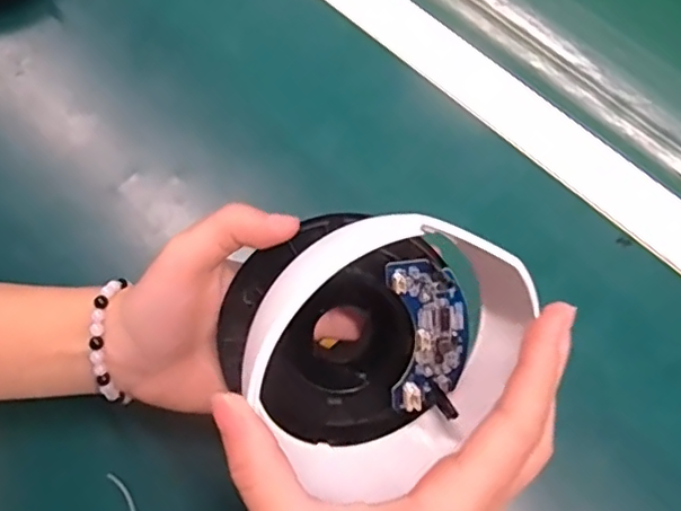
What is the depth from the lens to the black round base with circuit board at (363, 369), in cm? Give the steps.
Edge pixels: (216, 330), (468, 328)
Physical span parallel to the image plane ≈ 10.4 cm
Span in the image = √((468 - 216)² + (330 - 328)²) = 252 px
Focal length ≈ 640 px
Distance = focal length × physical span / span in the image = 640 × 10.4 / 252 = 26.4 cm
